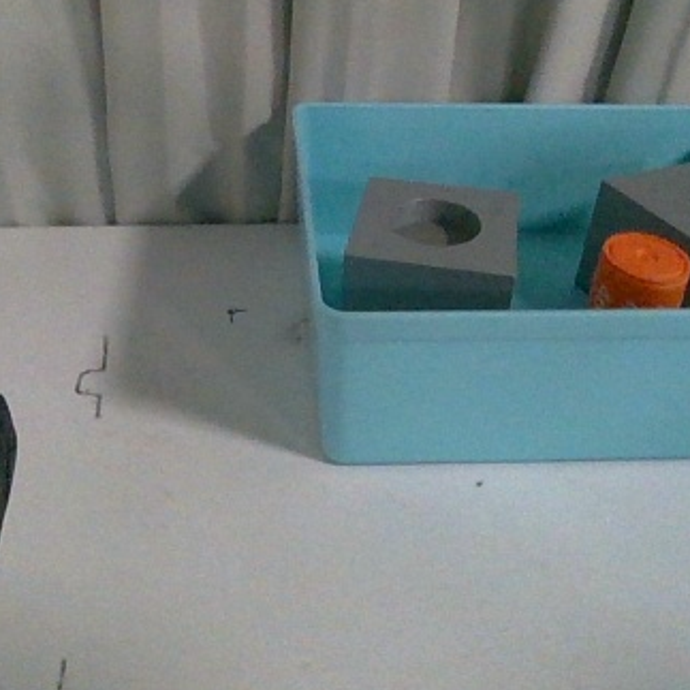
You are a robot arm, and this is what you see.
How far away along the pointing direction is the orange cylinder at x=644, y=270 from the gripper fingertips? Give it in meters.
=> 0.300 m
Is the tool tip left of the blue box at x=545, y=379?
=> yes
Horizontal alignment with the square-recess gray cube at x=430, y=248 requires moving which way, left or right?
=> right
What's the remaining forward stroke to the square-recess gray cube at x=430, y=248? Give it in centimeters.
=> 29.9 cm
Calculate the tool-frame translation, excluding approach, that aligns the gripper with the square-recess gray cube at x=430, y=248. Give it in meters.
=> right 0.076 m, then down 0.159 m
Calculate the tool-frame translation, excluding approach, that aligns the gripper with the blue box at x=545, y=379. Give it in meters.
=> right 0.123 m, then down 0.192 m
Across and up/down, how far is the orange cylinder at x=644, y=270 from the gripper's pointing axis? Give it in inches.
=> right 7.5 in, then down 6.8 in
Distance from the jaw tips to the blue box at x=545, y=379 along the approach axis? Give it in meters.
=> 0.235 m
